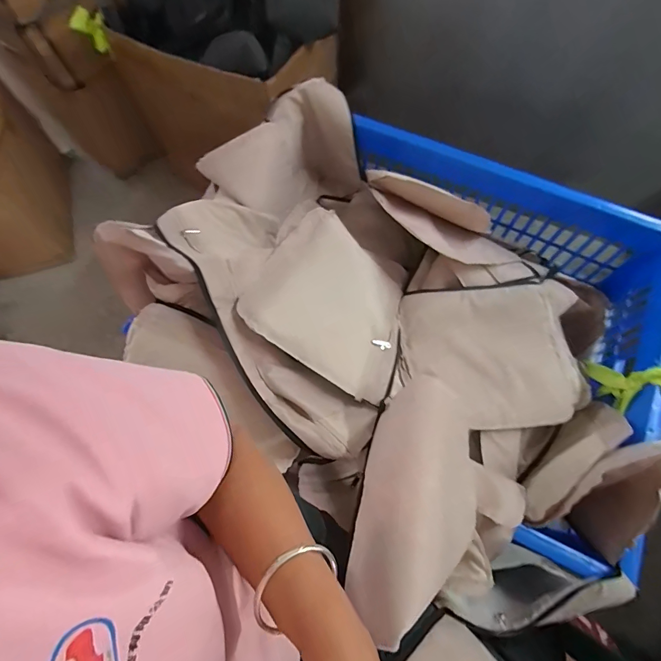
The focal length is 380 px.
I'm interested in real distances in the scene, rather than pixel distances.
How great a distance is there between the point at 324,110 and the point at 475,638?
91.6 centimetres

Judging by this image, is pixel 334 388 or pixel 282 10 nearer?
pixel 334 388

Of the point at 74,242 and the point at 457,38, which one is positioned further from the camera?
the point at 74,242

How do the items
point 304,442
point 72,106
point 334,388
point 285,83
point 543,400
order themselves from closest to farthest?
point 304,442 < point 334,388 < point 543,400 < point 285,83 < point 72,106

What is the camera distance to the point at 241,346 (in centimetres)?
54.5

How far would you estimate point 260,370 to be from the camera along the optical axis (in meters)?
0.55

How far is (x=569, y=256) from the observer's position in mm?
837

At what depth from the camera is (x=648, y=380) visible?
1.992 ft

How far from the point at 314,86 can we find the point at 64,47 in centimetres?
70.3

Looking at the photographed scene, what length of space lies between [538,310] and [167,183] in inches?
48.27

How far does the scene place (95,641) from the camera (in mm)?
169

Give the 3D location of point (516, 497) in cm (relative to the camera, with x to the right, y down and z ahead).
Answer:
(25.4, 22.7, 52.5)

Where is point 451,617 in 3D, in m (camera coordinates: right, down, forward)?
(0.136, 0.322, 0.432)

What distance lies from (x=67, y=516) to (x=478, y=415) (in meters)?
0.63

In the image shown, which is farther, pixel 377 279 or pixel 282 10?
pixel 282 10

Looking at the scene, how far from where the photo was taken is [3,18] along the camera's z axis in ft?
3.04

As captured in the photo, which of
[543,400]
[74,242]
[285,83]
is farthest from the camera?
[74,242]

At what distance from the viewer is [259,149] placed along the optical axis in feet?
2.37

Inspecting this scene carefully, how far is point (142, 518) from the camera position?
203 mm

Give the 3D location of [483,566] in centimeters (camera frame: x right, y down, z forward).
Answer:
(19.2, 29.5, 48.1)

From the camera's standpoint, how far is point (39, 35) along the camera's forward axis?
0.95 m

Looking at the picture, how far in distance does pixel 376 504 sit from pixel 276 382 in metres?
0.21

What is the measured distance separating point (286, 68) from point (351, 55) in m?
0.56
